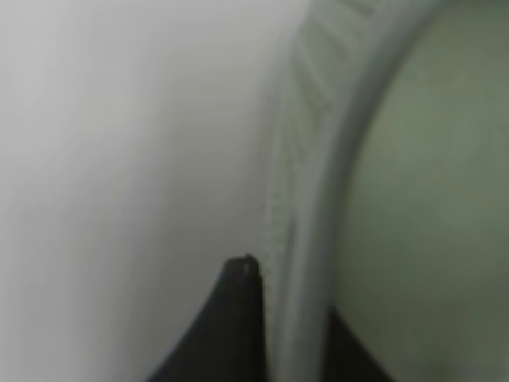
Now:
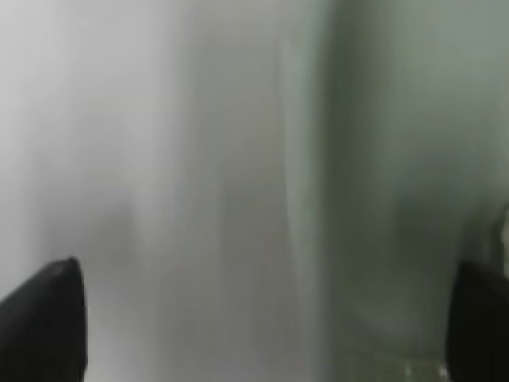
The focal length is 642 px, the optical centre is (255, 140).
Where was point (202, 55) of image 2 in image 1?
out of view
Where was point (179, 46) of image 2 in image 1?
out of view
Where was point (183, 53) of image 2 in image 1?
out of view
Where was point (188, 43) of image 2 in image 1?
out of view
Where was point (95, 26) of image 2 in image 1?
out of view
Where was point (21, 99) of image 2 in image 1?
out of view
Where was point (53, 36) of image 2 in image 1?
out of view
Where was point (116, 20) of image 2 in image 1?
out of view
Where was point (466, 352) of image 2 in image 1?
on the gripper
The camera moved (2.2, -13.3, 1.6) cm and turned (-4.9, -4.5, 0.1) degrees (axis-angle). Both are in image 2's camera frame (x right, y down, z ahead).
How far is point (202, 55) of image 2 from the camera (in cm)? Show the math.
In image 1: out of view, so can't triangulate
Depth by eye: about 18.2 cm
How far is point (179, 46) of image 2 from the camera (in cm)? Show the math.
In image 1: out of view, so can't triangulate
Depth by eye: about 18.1 cm
